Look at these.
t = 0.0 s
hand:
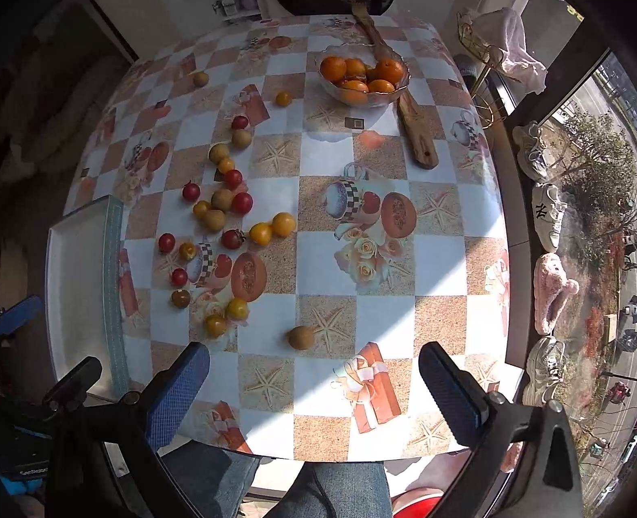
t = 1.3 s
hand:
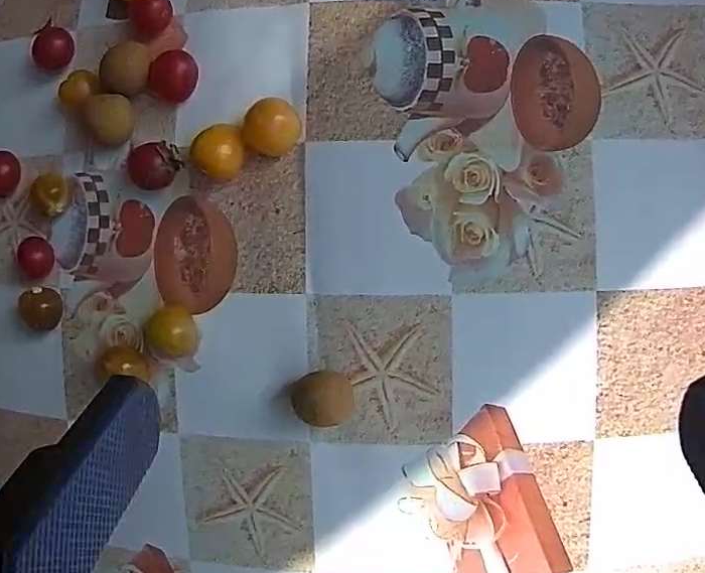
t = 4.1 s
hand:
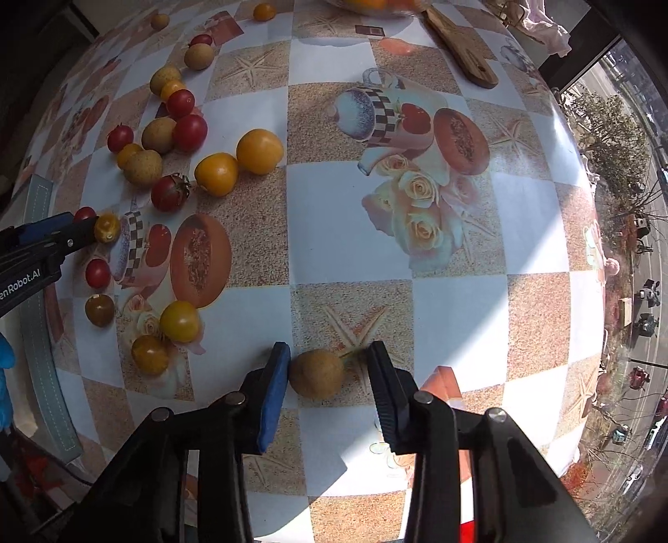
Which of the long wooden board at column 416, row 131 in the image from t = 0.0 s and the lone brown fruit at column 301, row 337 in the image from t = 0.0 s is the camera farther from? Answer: The long wooden board
